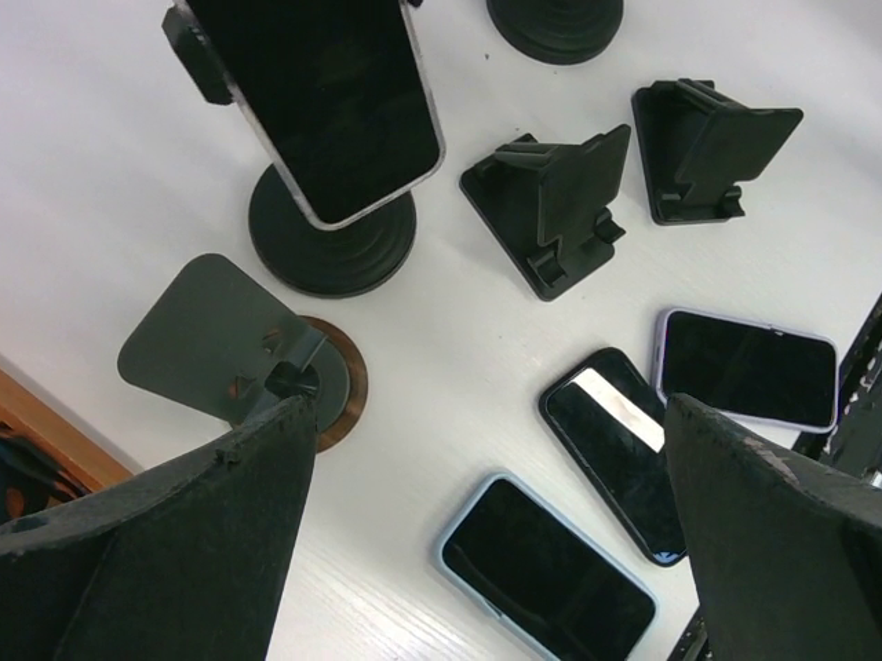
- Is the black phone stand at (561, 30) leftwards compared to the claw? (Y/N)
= N
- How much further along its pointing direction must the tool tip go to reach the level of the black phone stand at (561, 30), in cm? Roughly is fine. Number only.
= 40
